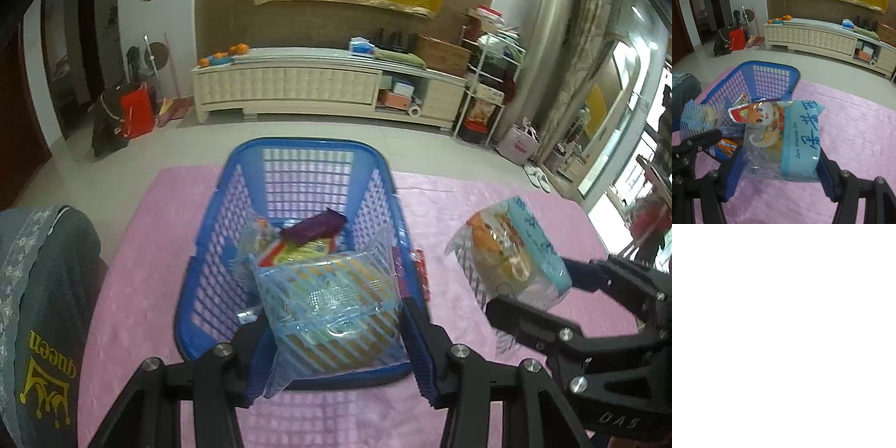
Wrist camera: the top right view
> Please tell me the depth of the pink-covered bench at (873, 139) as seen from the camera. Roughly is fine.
approx. 31 centimetres
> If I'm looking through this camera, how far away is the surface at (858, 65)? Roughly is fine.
approx. 134 centimetres
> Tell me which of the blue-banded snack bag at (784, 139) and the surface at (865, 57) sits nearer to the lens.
the blue-banded snack bag at (784, 139)
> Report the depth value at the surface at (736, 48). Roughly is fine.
approx. 170 centimetres
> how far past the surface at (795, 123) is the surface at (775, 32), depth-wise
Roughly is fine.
approx. 128 centimetres
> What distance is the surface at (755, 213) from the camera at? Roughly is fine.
approx. 21 centimetres
